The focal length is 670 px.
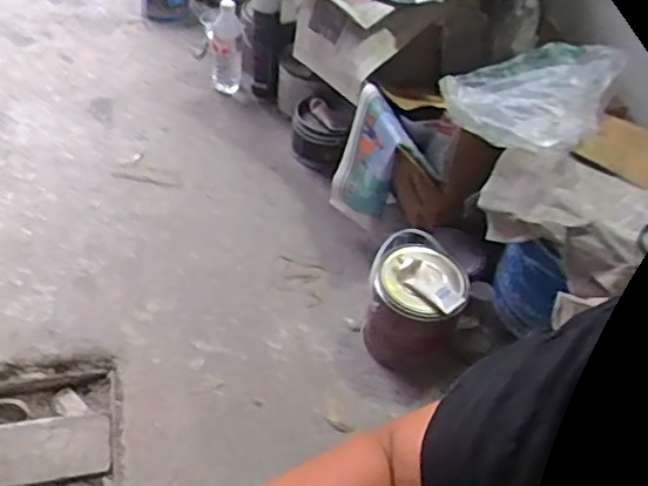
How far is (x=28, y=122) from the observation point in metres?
1.482

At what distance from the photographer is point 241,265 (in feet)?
4.223

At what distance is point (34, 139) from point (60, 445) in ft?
2.420

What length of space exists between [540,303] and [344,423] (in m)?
0.382

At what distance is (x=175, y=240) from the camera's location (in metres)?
1.305

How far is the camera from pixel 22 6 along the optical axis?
1.823 metres

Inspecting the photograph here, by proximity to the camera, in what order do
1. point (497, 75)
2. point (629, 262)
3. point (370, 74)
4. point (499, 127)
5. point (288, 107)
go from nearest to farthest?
point (629, 262) → point (499, 127) → point (497, 75) → point (370, 74) → point (288, 107)

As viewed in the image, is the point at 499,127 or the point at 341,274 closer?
the point at 499,127

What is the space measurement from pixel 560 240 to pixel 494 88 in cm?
28.0

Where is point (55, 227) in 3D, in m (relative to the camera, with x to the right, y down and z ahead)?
(-0.513, -0.030, 1.287)

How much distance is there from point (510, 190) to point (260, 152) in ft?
2.087

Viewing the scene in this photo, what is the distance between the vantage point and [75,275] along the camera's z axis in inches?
48.13

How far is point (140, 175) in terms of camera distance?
1.435 metres

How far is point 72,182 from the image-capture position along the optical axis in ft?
4.581

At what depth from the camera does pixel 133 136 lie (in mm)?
1510

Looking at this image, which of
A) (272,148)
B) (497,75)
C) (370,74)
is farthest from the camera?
(272,148)

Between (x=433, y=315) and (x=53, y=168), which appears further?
(x=53, y=168)

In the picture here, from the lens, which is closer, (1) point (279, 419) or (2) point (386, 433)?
(2) point (386, 433)

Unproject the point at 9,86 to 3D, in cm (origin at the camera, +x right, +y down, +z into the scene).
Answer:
(-72.6, -36.2, 155.7)

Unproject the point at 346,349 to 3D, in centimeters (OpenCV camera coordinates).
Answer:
(4.1, 18.9, 119.6)

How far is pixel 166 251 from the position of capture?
1279mm

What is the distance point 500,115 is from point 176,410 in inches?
27.15

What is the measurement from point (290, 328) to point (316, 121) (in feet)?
1.691
